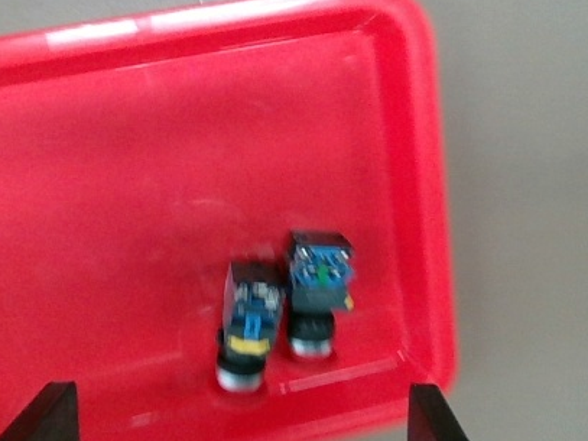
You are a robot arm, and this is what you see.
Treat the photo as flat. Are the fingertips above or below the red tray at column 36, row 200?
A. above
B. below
B

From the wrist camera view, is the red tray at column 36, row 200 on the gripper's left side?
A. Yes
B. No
A

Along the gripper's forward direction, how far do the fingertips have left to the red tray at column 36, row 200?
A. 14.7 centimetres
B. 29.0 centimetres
A

